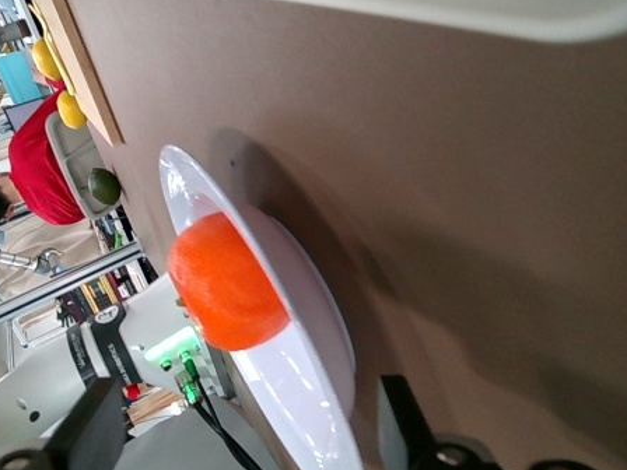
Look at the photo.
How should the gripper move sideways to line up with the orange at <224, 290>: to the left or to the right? left
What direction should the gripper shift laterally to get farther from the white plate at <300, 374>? left
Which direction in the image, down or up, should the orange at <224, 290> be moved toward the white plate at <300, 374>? down
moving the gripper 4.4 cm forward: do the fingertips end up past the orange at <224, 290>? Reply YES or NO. NO
